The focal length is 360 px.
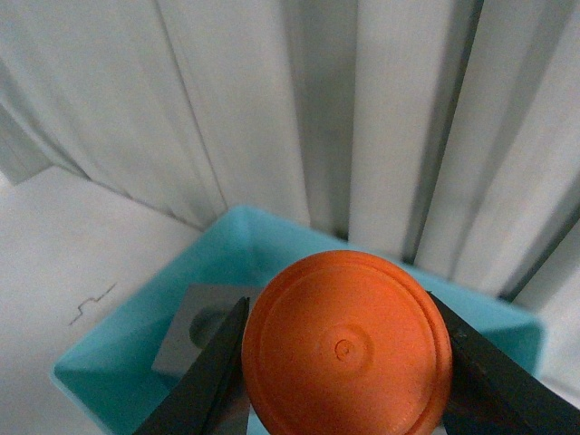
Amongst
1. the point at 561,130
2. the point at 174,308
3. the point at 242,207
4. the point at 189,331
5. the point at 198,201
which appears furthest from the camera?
the point at 198,201

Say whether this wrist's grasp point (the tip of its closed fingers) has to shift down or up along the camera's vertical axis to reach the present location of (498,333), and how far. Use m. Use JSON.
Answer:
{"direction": "down", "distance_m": 0.070}

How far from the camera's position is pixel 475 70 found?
7.97 inches

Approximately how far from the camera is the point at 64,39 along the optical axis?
398 mm

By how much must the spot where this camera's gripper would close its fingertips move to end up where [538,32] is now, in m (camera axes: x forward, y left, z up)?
(0.072, -0.112, 0.114)

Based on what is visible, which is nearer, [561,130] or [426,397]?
[426,397]

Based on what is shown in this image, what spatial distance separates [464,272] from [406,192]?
0.285 feet

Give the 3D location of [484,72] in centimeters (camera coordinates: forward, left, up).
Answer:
(19.9, -10.8, 8.4)

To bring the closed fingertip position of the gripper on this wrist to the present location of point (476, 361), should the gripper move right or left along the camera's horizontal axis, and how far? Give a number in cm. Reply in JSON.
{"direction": "right", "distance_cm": 2.8}

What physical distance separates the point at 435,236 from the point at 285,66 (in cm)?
18.1

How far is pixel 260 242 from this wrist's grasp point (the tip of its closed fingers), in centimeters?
32.9

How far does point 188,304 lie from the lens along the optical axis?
34.2cm

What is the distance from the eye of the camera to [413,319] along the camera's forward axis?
7.8cm

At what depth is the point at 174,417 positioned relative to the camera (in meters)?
0.061

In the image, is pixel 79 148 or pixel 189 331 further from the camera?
pixel 79 148

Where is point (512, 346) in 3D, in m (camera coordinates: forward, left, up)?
(0.293, -0.182, -0.102)

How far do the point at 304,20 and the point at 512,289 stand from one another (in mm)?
264

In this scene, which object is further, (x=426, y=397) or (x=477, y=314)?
(x=477, y=314)

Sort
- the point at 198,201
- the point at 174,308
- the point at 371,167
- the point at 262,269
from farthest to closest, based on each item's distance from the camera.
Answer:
the point at 198,201 → the point at 262,269 → the point at 174,308 → the point at 371,167

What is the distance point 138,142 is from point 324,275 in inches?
17.65

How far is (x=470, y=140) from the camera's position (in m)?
0.229

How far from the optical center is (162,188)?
20.37 inches

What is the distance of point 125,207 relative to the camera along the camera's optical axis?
0.609m

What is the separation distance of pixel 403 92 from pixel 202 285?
0.827 feet

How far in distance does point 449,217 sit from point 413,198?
0.030 meters

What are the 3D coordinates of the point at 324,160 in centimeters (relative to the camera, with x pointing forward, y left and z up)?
(33.4, -3.2, 5.6)

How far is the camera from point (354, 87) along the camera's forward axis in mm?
269
